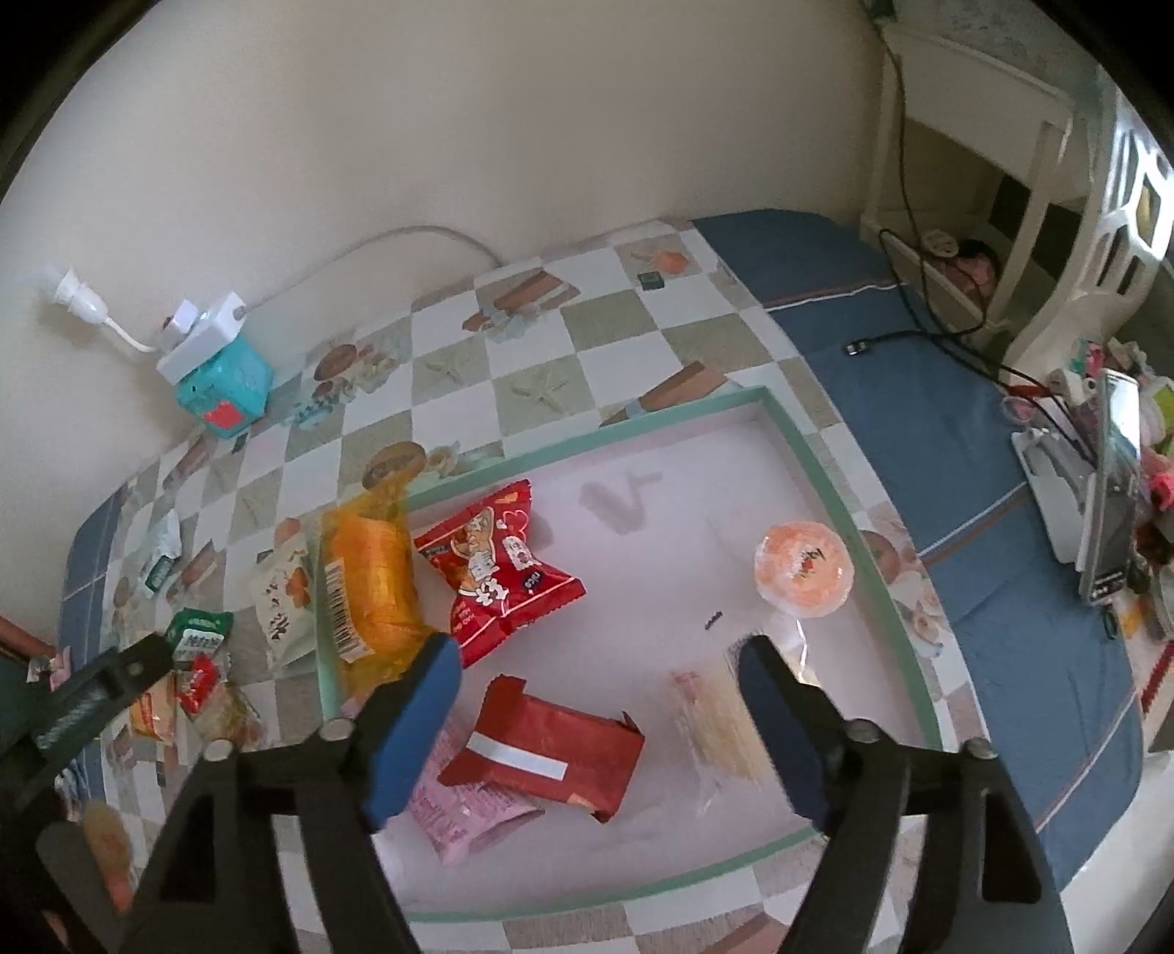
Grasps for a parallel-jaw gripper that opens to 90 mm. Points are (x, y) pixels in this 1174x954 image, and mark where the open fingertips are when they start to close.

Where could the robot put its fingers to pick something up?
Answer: [[740, 543], [838, 631]]

